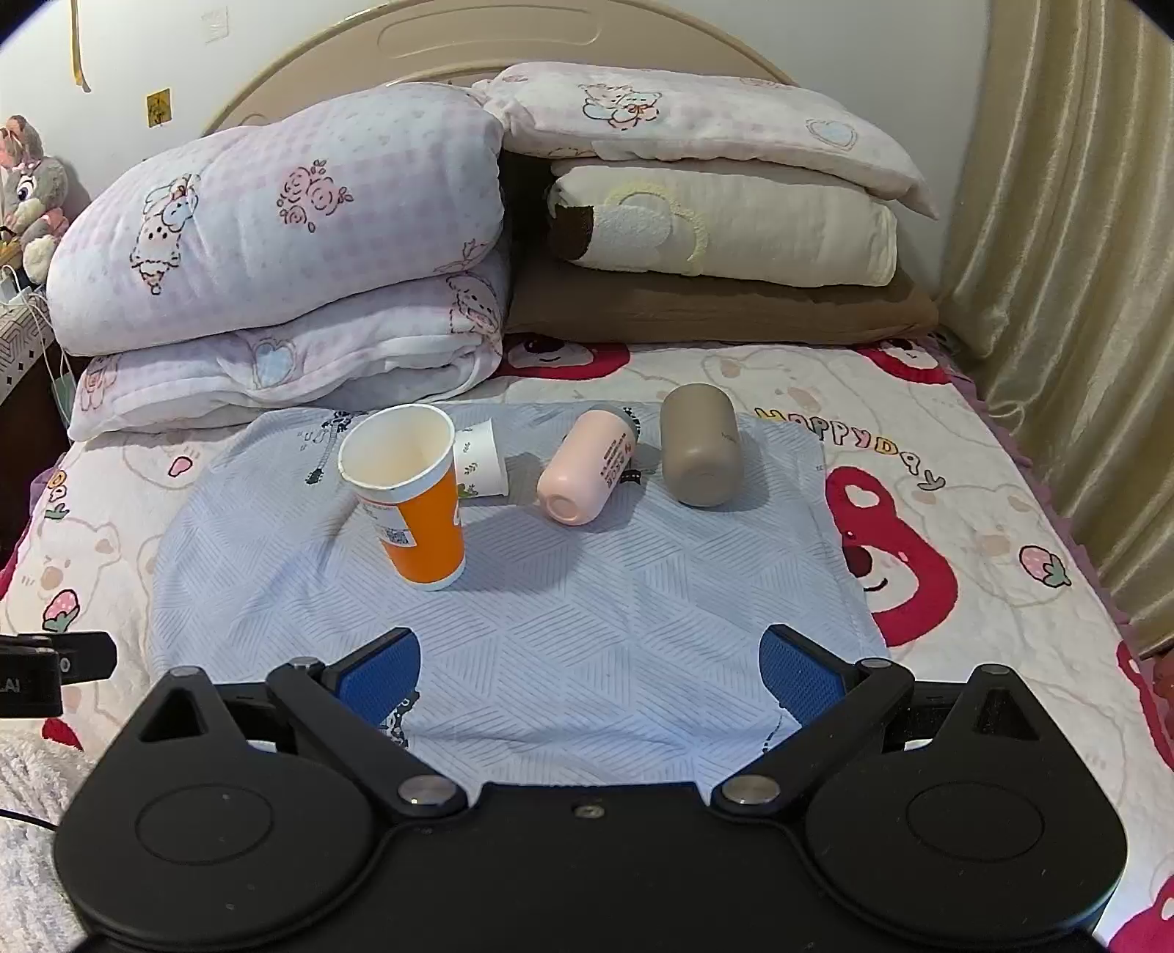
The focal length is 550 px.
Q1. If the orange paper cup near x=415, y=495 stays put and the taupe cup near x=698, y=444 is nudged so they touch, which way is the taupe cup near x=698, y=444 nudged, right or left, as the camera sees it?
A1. left

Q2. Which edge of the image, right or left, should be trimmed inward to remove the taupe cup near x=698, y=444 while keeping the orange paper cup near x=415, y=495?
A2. right

